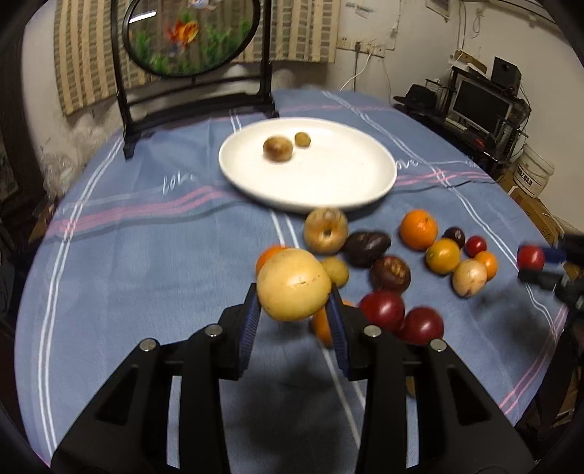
Work out how far the table at x=110, y=255 is from the camera's viewpoint. Reply in plain English.
=> The estimated depth of the table at x=110, y=255 from the camera is 7.8 inches.
I'd like the distance from the camera to the white plate at x=329, y=190. Reply in plain English.
=> The white plate at x=329, y=190 lies at roughly 11.3 inches from the camera.
Given pixel x=467, y=183 and pixel x=159, y=107, return the one closer to the camera. Reply in plain English.
=> Measured from the camera, the closer of pixel x=467, y=183 and pixel x=159, y=107 is pixel x=467, y=183.
I want the one farther from the camera, pixel x=418, y=68 or the pale yellow fruit at x=294, y=284. Reply in plain English.
=> Ranking pixel x=418, y=68 and the pale yellow fruit at x=294, y=284 by depth, the farther comes out as pixel x=418, y=68.
